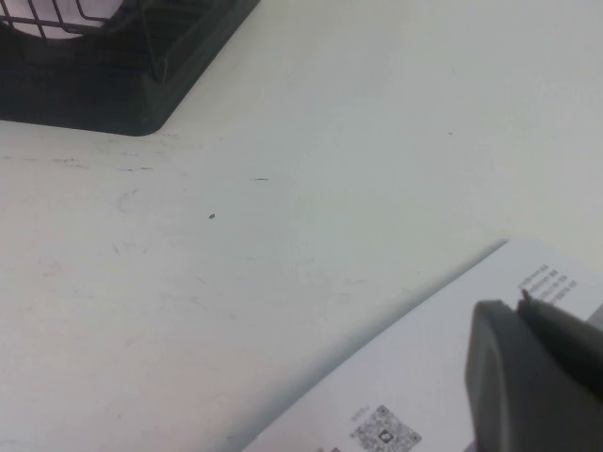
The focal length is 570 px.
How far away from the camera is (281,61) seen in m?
0.507

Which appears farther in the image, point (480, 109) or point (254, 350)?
point (480, 109)

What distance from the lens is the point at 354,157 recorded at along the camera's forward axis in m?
0.387

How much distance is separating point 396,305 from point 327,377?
58 millimetres

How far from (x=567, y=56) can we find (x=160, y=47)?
343mm

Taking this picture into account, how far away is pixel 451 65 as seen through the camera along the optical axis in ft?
1.610

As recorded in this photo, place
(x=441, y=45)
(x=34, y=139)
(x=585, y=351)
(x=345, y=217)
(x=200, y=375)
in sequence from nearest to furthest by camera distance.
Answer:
(x=585, y=351) → (x=200, y=375) → (x=345, y=217) → (x=34, y=139) → (x=441, y=45)

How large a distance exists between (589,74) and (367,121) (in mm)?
197

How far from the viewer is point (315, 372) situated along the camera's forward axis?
0.256 metres

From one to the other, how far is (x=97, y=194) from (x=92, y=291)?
8.7cm

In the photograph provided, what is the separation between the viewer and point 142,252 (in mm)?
321

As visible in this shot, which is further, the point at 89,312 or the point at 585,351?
the point at 89,312

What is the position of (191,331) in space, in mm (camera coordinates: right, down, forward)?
(-50, 48, 276)

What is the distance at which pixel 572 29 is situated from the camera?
0.540 metres

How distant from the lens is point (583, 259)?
12.06 inches

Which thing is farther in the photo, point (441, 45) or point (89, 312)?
point (441, 45)

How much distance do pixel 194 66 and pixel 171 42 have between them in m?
0.032

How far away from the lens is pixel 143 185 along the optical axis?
1.213ft

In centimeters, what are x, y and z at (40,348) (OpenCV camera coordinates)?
(-12.0, 5.5, 27.2)

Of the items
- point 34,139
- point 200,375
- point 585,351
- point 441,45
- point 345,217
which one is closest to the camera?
point 585,351

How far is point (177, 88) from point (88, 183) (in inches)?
4.54

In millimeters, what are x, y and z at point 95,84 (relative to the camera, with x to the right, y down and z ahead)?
(-137, -103, 398)

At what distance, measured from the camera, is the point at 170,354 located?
0.267 metres
